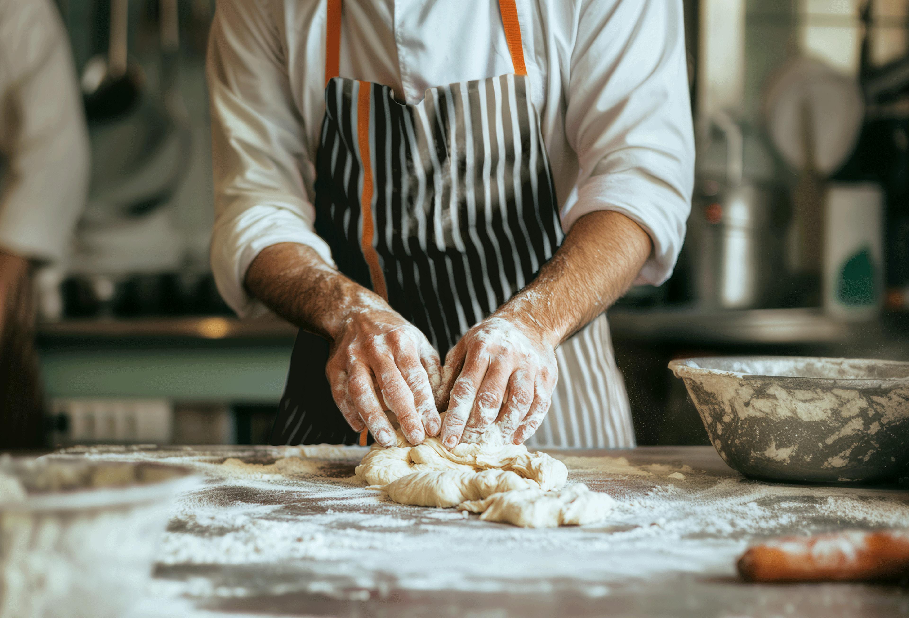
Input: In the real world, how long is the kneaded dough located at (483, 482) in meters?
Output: Approx. 0.25 meters.
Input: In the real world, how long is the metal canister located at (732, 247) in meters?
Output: Approx. 0.26 meters.
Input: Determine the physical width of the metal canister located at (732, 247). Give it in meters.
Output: Approx. 0.17 meters.
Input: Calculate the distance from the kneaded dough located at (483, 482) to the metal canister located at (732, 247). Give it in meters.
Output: Approx. 1.36 meters.
